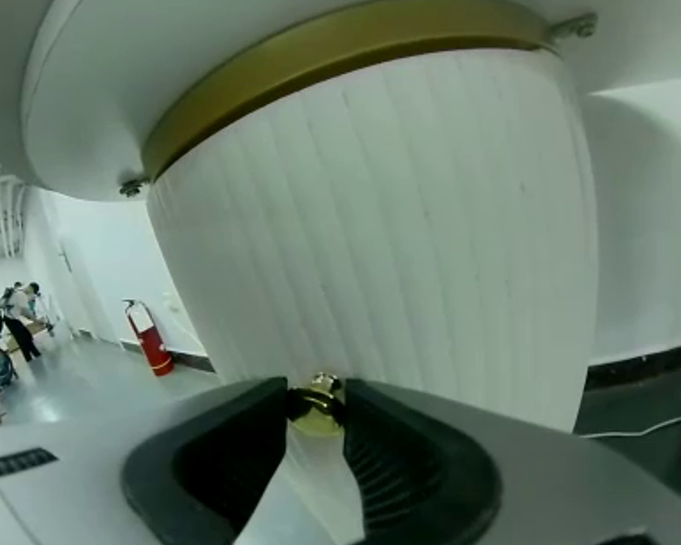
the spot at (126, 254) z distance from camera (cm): 123.1
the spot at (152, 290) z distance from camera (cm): 122.3
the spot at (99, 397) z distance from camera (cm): 124.6
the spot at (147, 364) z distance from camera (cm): 147.7
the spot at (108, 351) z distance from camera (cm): 182.1
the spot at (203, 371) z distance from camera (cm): 126.9
